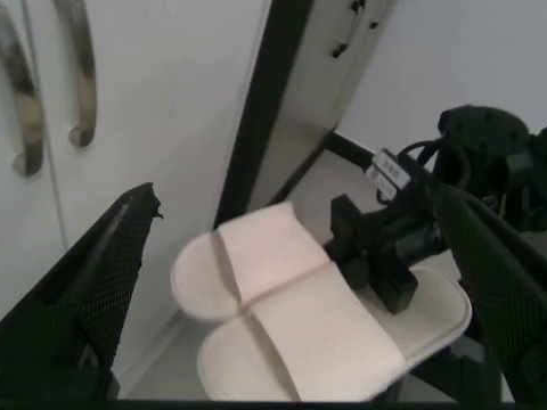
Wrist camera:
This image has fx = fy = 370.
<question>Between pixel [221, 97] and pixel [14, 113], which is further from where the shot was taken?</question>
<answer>The farther one is pixel [221, 97].</answer>
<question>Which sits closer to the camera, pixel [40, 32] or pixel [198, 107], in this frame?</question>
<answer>That's pixel [40, 32].</answer>
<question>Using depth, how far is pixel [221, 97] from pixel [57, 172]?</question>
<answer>Somewhere around 237mm.</answer>
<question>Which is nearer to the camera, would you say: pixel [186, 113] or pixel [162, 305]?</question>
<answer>Should be pixel [186, 113].</answer>
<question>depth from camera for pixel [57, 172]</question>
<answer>258mm, roughly.</answer>
